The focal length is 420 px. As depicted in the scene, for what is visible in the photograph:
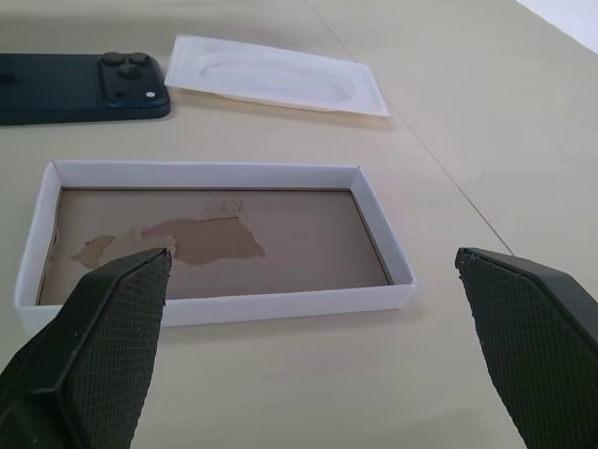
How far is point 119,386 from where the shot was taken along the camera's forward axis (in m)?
0.067

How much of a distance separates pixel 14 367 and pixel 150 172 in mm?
181

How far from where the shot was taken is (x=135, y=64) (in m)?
0.306

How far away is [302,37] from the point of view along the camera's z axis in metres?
0.411

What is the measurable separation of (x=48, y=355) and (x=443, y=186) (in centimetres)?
26.7

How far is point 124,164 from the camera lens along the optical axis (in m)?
0.219

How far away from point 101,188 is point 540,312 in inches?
8.49

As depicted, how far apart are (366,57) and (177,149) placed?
0.228 meters

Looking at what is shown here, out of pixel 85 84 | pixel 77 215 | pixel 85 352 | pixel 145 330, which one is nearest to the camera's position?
pixel 85 352

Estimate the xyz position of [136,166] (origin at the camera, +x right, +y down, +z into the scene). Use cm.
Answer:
(-8.7, -3.1, 22.1)

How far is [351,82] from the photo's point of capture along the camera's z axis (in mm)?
361

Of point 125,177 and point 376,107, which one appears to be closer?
point 125,177

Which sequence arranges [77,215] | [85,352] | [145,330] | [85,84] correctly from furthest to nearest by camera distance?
[85,84], [77,215], [145,330], [85,352]

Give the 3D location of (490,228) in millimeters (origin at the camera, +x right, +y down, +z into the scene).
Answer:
(117, 2, 263)

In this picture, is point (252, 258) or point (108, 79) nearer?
point (252, 258)

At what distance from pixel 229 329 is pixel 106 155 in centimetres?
13.7

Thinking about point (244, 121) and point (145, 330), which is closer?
point (145, 330)

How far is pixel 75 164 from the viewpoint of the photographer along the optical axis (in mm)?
214

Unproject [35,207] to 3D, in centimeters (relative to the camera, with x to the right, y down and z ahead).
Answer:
(-12.4, -0.8, 19.2)

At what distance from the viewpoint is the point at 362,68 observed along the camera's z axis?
38.4 cm

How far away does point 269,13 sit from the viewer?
0.441m

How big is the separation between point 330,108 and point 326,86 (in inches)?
1.52

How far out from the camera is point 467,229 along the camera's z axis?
0.846 ft
